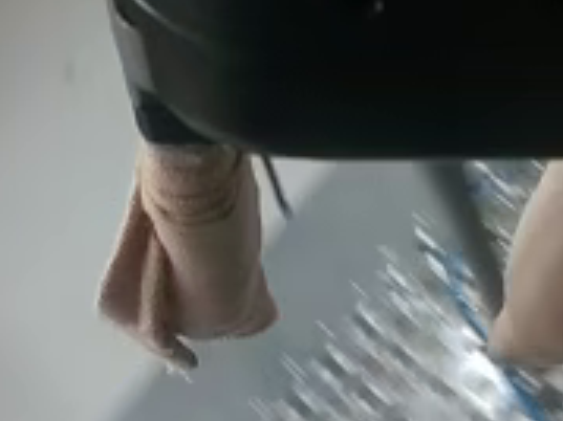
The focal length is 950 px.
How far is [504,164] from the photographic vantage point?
1.256ft

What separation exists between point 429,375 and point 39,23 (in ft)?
4.198

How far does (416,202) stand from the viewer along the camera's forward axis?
388 millimetres

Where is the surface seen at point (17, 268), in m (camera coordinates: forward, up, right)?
(1.316, -0.079, -0.357)

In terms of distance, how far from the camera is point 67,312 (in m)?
1.257

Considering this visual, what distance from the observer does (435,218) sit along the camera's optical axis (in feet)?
1.255

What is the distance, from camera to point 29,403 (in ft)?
4.004

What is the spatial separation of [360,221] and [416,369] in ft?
0.227

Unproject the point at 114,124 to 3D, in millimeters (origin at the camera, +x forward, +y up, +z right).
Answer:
(1368, 121, -234)

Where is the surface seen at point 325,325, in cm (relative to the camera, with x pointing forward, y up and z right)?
(37.7, -4.6, 1.7)

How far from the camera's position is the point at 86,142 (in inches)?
53.91

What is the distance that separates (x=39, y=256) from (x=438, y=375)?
103.4 cm

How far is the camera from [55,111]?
1.416m

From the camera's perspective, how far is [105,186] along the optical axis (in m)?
1.325

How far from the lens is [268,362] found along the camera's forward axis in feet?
1.240
